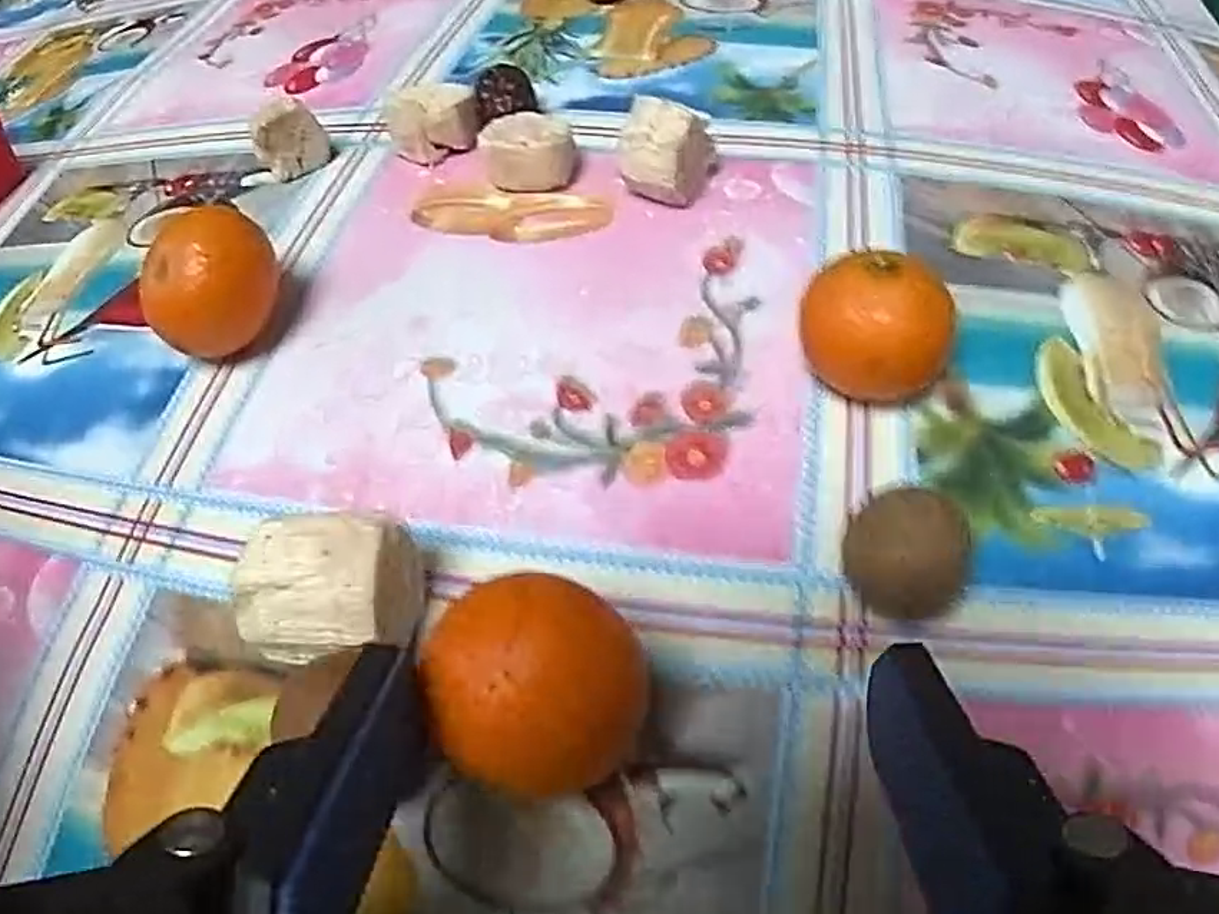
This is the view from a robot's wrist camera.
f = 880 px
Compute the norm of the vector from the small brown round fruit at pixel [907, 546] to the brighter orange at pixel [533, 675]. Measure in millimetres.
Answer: about 61 millimetres
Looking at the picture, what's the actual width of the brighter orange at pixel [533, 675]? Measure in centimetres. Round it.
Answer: about 3 centimetres
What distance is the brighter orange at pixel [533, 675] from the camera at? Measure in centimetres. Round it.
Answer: about 11 centimetres
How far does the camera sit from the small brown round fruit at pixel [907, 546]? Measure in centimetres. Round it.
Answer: about 13 centimetres
